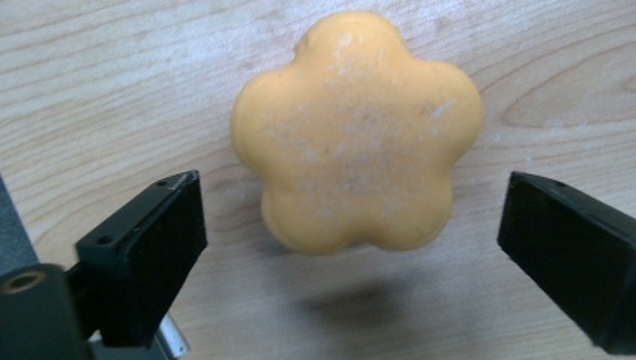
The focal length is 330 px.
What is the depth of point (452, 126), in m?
0.075
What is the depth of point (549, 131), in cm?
10.7
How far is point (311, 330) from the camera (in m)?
0.123
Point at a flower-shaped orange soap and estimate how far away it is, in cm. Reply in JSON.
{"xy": [357, 131], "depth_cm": 7.5}
